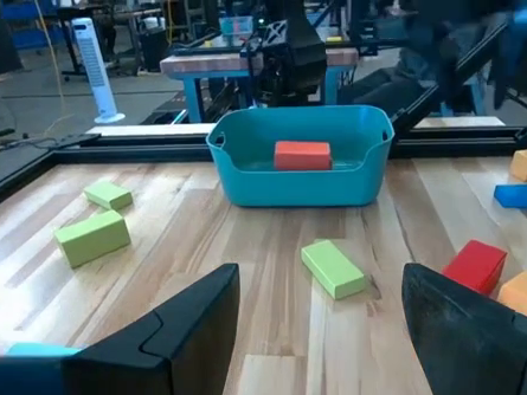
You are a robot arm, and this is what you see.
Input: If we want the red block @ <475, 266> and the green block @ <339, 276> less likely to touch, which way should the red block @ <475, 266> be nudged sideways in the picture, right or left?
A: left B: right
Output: B
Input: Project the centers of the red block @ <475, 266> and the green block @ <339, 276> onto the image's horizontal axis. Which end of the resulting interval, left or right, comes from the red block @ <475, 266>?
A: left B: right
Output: B
